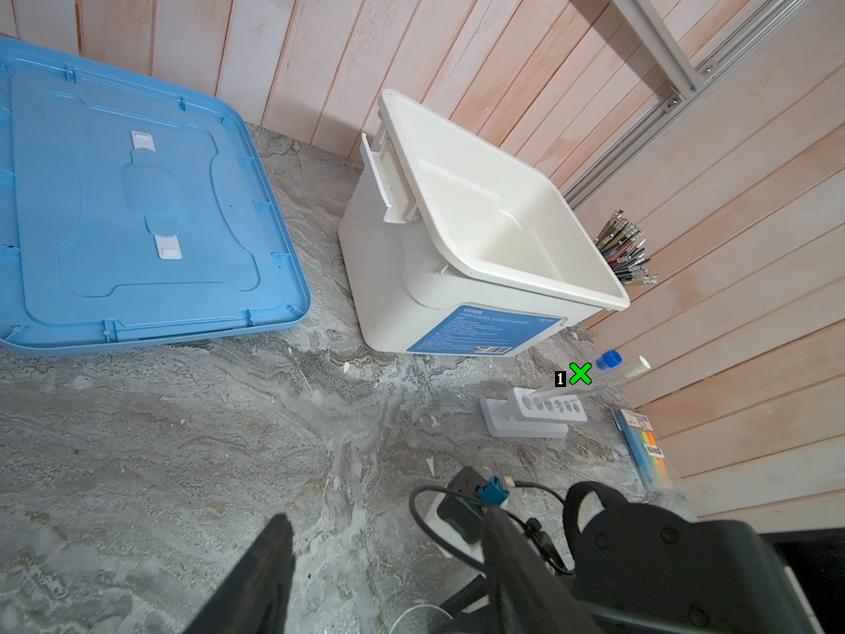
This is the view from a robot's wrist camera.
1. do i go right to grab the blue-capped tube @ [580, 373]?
Yes
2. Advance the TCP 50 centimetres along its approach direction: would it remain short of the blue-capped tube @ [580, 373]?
No
